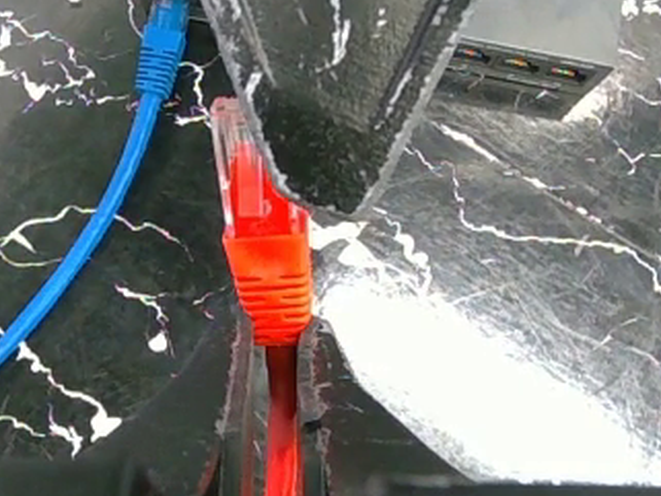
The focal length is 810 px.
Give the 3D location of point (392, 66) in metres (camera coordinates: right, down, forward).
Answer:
(0.007, -0.021, 0.091)

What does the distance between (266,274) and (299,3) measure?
52 millimetres

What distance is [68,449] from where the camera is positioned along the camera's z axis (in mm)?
252

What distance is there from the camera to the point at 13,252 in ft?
0.858

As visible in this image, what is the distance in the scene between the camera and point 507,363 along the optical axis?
0.266 meters

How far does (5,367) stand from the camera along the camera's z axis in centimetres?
25.5

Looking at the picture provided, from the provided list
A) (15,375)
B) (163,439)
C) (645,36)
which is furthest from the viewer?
(645,36)

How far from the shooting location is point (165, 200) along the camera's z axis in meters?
0.268

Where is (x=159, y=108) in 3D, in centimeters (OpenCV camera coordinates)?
(-5.7, -4.7, 26.5)

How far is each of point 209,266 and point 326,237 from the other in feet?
0.132

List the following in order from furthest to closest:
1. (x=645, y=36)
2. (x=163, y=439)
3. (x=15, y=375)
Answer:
(x=645, y=36) > (x=15, y=375) > (x=163, y=439)

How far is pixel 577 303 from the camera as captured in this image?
0.890 feet

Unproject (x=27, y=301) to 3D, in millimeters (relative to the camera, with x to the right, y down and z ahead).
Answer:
(-99, 18, 259)

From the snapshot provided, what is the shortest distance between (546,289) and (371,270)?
0.059m

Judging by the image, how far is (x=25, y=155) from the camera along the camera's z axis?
10.53 inches

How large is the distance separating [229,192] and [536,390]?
0.563 feet

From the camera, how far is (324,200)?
0.317ft

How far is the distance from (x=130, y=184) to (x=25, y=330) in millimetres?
57

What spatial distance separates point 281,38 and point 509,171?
20.0cm

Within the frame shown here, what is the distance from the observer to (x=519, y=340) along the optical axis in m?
0.268

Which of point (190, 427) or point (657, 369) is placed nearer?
point (190, 427)

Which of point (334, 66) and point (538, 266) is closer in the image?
point (334, 66)
